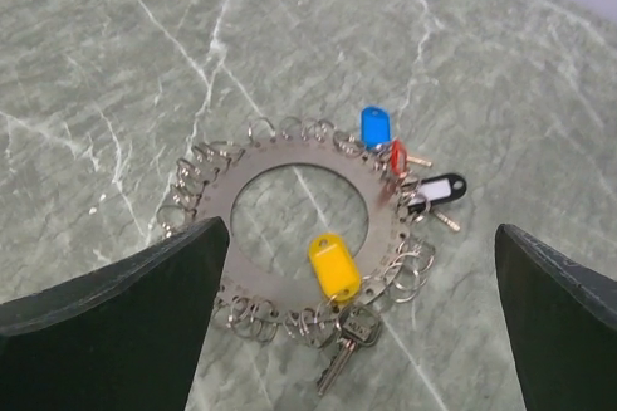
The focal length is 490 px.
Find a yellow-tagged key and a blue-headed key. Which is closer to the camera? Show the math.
Yellow-tagged key: at (336, 269), depth ≈ 28.4 cm
Blue-headed key: at (375, 121), depth ≈ 37.8 cm
Compare the depths: 28.4 < 37.8
Closer to the camera: yellow-tagged key
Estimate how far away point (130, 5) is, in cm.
42.0
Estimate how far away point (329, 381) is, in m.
0.256
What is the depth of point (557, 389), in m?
0.099
